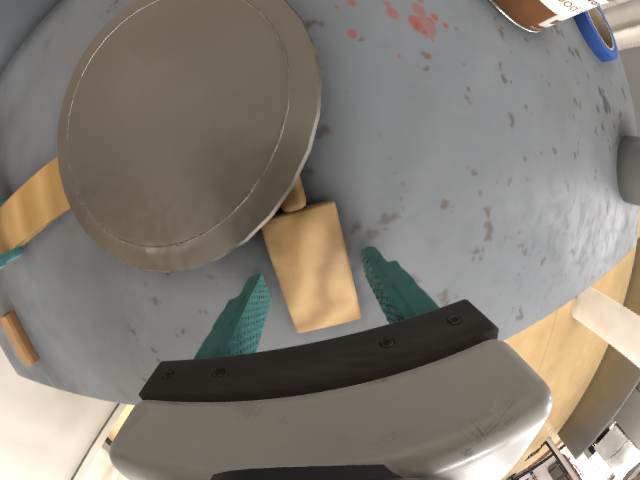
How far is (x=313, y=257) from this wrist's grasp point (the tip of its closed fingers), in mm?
14

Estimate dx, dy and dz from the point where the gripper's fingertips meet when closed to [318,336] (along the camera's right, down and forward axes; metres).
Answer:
(0.003, 0.058, 0.028)

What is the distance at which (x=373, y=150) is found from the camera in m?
0.172

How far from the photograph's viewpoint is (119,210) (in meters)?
0.147

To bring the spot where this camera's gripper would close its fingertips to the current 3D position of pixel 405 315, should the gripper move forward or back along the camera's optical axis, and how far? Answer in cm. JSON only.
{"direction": "back", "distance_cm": 9.3}

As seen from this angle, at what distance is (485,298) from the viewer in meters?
0.211

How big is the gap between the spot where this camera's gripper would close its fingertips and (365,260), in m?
0.041

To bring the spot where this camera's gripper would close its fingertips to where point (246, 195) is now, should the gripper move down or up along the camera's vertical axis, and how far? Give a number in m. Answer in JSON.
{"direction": "up", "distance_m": 0.054}

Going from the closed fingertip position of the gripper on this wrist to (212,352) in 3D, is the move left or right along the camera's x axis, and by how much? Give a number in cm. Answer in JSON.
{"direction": "left", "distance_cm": 4.1}

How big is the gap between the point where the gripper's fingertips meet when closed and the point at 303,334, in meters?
0.063

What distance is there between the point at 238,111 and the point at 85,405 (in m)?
1.237

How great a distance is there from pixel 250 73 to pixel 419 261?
0.186m

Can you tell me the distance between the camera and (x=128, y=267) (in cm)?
18.9

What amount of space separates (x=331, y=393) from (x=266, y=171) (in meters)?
0.127

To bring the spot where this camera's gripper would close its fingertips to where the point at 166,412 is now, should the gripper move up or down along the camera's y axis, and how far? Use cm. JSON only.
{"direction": "down", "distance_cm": 2.0}

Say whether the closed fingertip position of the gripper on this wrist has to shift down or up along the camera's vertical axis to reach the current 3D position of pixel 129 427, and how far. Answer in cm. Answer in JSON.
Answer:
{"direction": "down", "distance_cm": 2.5}

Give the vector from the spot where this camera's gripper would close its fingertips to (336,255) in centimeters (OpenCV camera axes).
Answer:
(1.6, -1.5, 0.0)

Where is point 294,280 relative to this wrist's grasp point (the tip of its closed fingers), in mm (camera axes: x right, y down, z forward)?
(-15, 4, 4)

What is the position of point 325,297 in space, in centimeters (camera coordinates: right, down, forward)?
(0.4, 4.5, 19.3)

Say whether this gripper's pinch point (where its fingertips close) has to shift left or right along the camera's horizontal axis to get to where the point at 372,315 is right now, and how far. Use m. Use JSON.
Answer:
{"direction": "right", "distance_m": 0.049}
